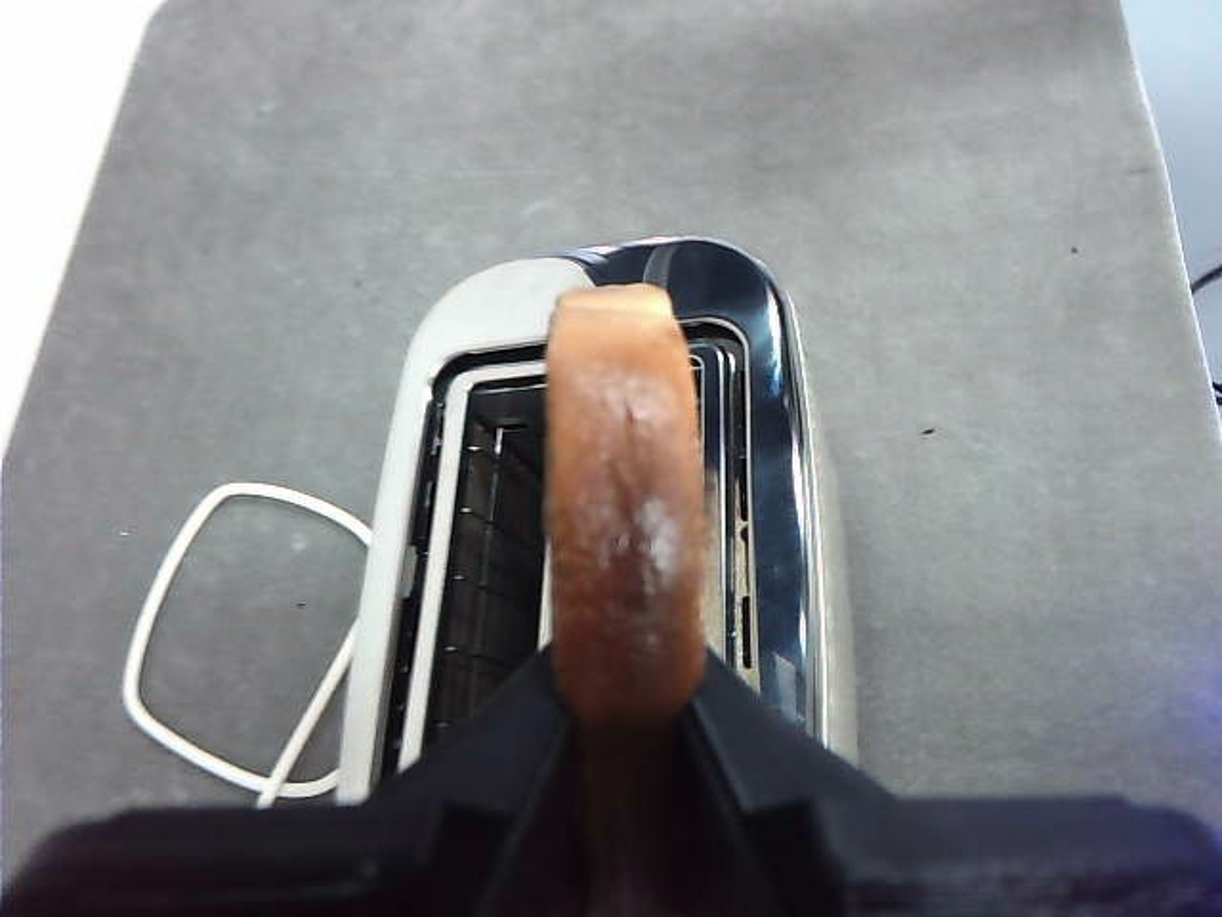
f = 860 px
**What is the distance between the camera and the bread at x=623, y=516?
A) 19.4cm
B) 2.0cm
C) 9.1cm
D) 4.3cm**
C

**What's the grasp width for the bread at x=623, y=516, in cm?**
1.7cm.

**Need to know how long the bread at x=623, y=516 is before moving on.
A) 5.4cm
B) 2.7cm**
A

